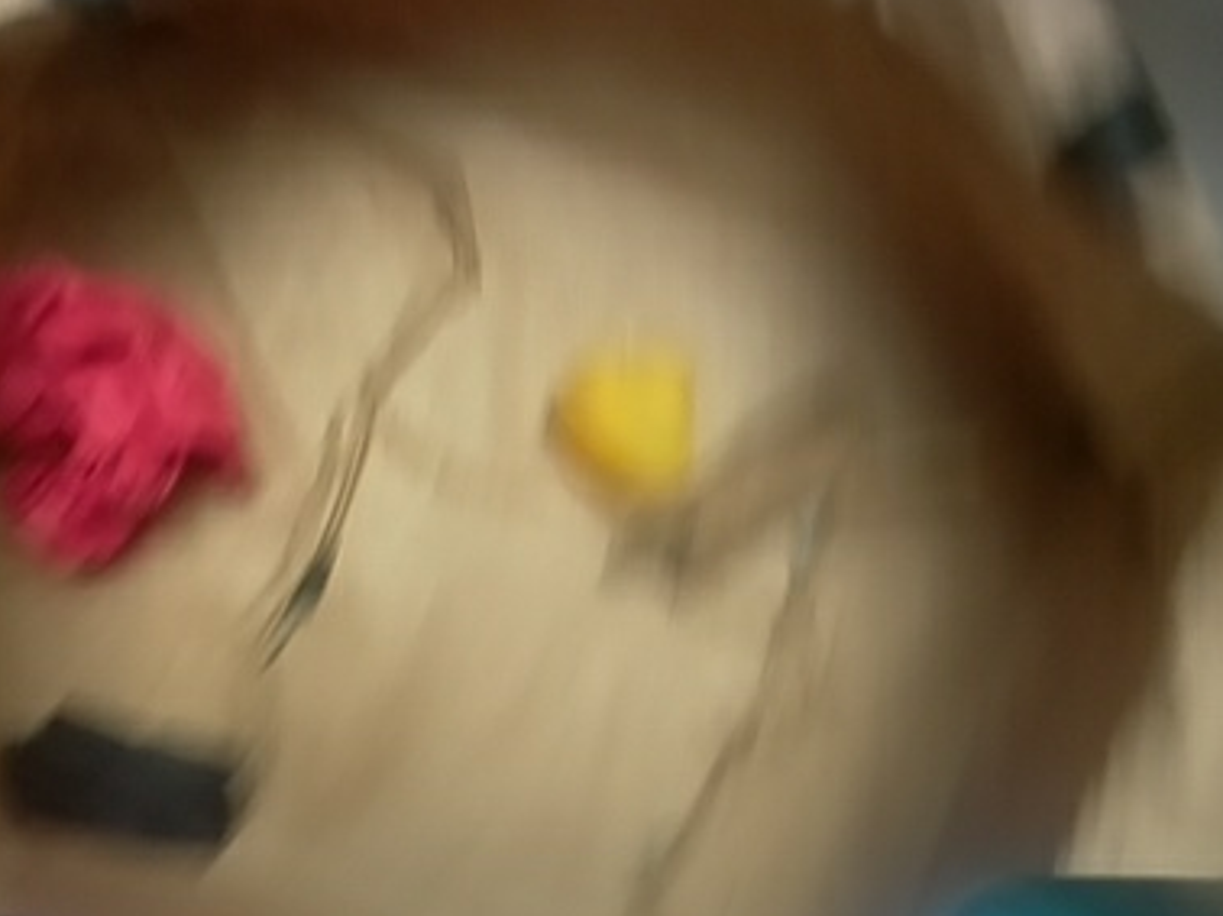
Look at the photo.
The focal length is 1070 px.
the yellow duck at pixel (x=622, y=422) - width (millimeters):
34
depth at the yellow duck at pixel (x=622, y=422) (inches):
10
